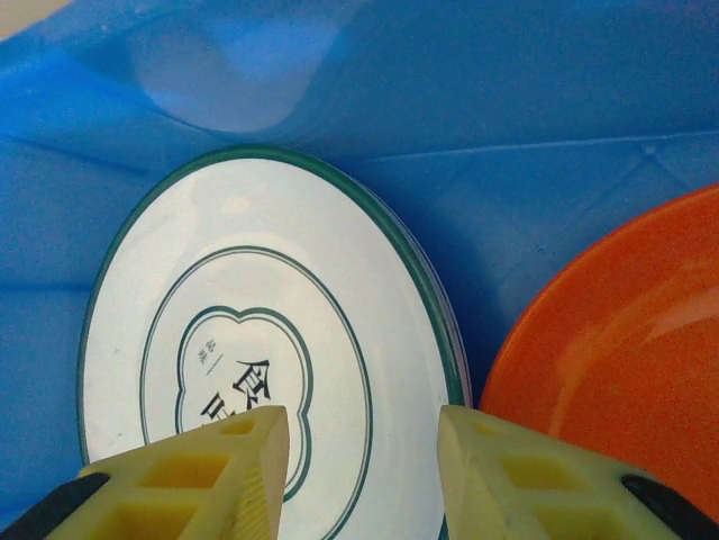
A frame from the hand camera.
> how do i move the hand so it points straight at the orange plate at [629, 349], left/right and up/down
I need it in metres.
Right by 0.065 m; up by 0.007 m
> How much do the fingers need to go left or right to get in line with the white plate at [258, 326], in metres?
Left by 0.038 m
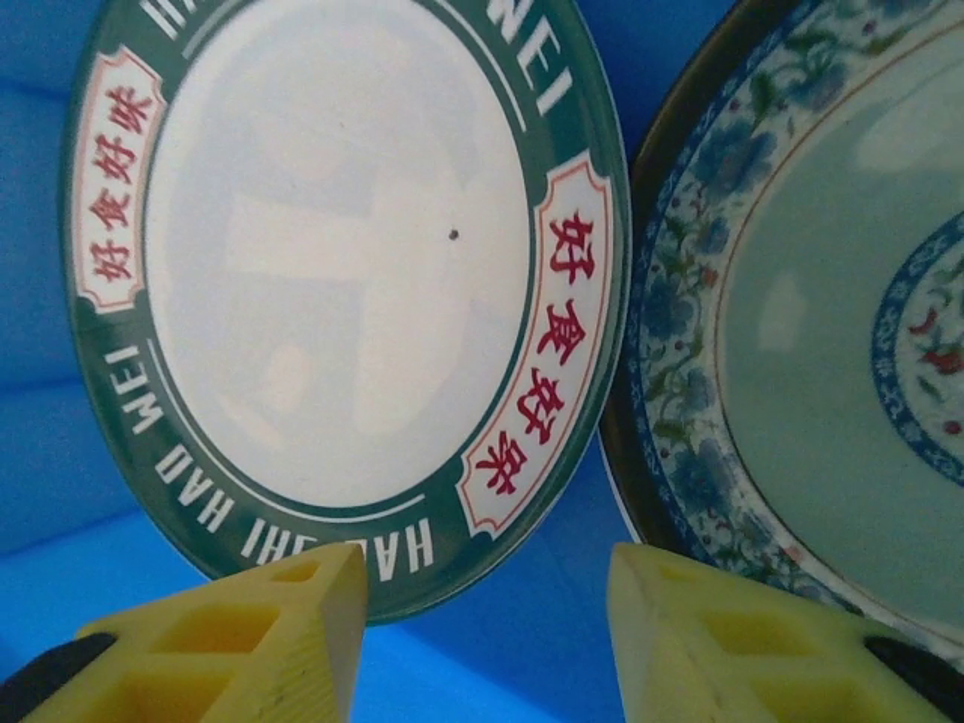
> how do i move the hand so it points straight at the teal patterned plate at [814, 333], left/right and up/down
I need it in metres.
Right by 0.058 m; up by 0.030 m
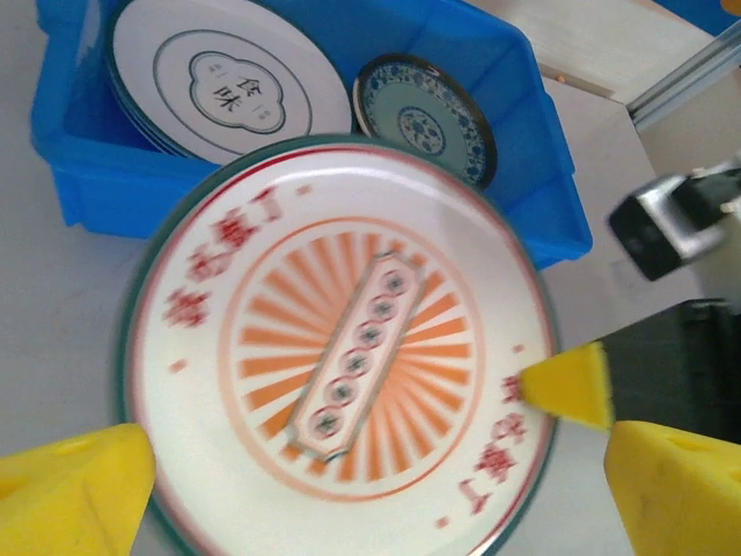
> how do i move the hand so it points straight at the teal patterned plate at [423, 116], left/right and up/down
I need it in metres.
Right by 0.044 m; up by 0.024 m
